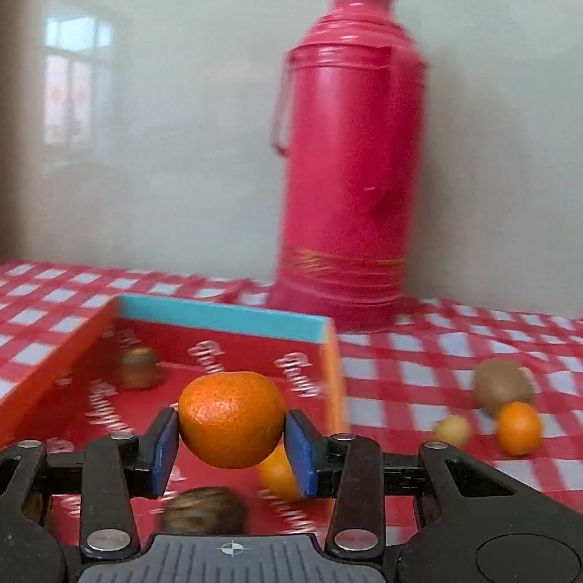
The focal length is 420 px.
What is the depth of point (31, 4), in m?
0.46
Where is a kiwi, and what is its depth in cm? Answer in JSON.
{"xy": [500, 381], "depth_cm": 27.2}
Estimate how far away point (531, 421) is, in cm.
23.0
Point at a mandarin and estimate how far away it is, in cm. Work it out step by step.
Location: (231, 414)
Endpoints: (230, 372), (233, 469)
Size in pixels = √((233 − 230)² + (469 − 372)²) = 97 px
True size ≈ 3.2 cm
Depth = focal length × true size ÷ size in pixels = 420 × 3.2 ÷ 97 = 13.9 cm
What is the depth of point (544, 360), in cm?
35.3
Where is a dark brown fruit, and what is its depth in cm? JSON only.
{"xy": [203, 511], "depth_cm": 16.8}
